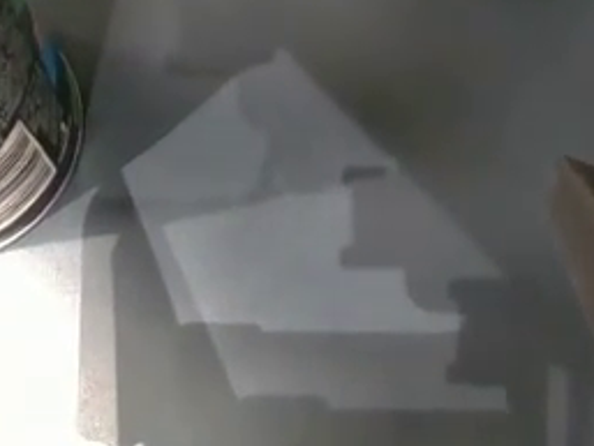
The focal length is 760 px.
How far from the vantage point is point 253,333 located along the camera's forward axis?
0.609 feet

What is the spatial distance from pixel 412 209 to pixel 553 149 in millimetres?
40

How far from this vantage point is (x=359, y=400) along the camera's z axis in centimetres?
18.4

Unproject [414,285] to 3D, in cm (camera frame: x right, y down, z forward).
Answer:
(2.8, 1.5, 19.1)

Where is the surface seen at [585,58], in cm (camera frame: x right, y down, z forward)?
(7.5, -4.3, 20.7)

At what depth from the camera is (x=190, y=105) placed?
0.197 metres

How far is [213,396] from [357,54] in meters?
0.096

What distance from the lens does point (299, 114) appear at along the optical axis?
0.199m

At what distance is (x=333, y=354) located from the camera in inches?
7.33

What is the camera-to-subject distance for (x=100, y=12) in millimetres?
201

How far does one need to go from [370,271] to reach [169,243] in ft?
0.166

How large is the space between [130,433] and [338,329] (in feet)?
0.184

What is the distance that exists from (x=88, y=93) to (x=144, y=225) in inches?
1.56

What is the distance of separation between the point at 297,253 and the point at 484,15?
0.082 meters

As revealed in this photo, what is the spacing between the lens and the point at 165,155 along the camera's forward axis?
0.637 ft

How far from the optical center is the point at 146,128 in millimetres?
195

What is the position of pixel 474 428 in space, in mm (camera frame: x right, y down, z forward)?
(41, 48, 185)

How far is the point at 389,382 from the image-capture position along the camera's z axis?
0.186 meters
